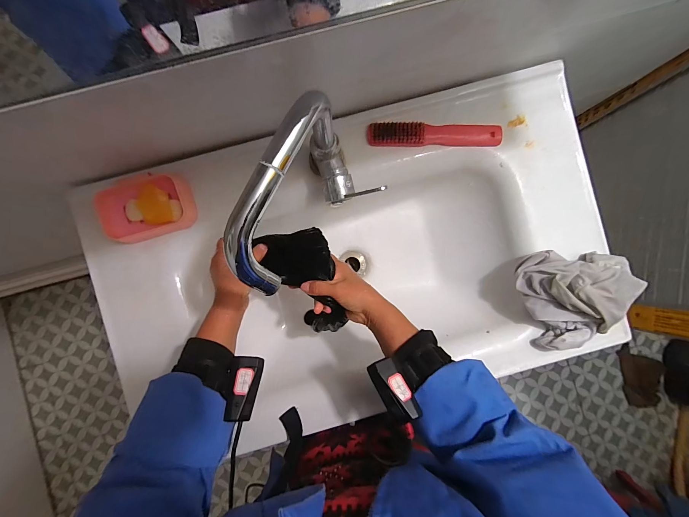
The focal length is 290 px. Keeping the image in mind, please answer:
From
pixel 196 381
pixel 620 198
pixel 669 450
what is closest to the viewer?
pixel 196 381

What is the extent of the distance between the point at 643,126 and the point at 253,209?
92.3cm

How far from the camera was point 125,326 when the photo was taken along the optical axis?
444 mm

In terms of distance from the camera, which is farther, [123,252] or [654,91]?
[654,91]

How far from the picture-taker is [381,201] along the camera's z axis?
0.58 m

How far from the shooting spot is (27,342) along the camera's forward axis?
117.1 cm

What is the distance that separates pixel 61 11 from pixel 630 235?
3.541ft

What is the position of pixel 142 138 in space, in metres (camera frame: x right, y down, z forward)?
(-0.288, -0.171, 0.417)

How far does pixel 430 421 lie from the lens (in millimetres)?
314

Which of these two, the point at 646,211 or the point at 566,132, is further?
the point at 646,211

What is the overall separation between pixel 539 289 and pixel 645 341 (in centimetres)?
125.0

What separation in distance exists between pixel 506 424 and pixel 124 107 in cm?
59.4

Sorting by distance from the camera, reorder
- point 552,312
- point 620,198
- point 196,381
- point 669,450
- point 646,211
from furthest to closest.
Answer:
point 669,450, point 620,198, point 646,211, point 552,312, point 196,381

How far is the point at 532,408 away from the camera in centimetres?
120.6

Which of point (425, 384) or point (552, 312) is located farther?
point (552, 312)

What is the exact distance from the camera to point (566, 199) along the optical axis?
18.52 inches

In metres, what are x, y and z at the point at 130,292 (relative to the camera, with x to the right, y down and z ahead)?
(-0.328, 0.052, 0.448)

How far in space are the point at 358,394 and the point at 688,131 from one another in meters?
0.81

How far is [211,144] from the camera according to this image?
0.48 m

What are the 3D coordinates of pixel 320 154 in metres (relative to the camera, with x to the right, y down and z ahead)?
(-0.032, -0.140, 0.394)

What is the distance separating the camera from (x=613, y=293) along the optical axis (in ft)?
1.33

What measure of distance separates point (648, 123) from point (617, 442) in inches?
50.01

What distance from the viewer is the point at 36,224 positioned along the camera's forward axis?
132.4cm
